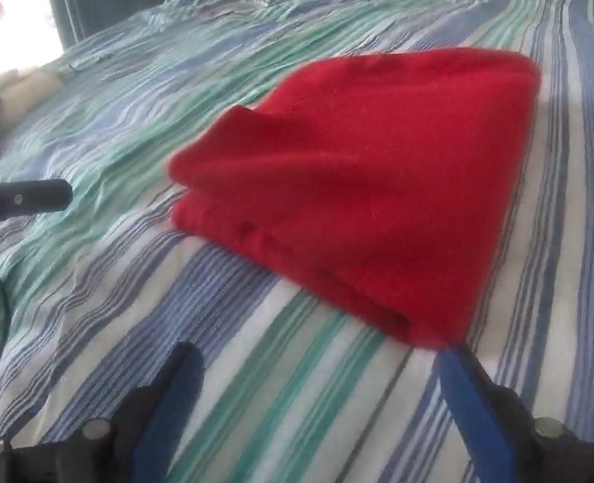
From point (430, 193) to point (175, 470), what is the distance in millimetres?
163

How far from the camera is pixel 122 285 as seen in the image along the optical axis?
207 mm

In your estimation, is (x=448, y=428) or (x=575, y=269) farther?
(x=575, y=269)

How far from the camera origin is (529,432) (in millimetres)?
65

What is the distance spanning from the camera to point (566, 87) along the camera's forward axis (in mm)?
291

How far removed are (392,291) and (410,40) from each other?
386 millimetres

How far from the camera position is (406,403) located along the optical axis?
13.6cm

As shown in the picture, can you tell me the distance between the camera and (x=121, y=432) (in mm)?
70

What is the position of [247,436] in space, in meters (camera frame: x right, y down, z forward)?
(-0.020, 0.075, 0.138)

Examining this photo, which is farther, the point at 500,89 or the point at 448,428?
the point at 500,89

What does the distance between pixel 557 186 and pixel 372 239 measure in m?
0.136

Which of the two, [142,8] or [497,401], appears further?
[142,8]

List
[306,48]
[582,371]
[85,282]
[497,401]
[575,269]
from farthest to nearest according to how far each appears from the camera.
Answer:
1. [306,48]
2. [85,282]
3. [575,269]
4. [582,371]
5. [497,401]

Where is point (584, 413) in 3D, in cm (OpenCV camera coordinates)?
(11.2, 6.8, 11.2)

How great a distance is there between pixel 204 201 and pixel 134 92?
311mm

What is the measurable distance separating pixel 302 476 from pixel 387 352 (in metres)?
0.061

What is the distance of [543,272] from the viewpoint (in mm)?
165

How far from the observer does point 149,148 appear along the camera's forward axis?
31.7 cm

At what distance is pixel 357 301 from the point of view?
17.3cm

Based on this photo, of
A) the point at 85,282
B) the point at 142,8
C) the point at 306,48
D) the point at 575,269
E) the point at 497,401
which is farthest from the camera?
the point at 142,8

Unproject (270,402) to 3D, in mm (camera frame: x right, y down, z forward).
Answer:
(-11, 64, 148)

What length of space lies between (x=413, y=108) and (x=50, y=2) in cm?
190.8

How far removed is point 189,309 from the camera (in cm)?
19.0
